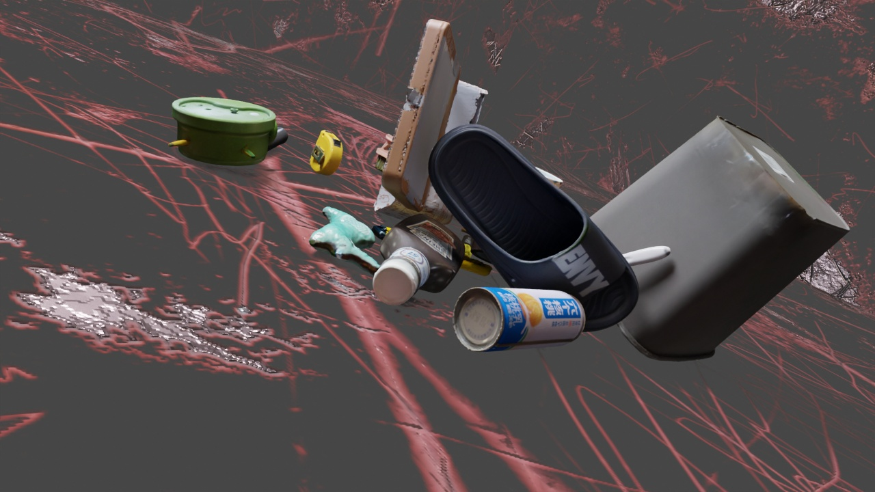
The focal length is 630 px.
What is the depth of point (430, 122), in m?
0.678
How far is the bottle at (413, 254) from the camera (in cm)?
60.9
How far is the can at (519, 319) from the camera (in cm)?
55.7
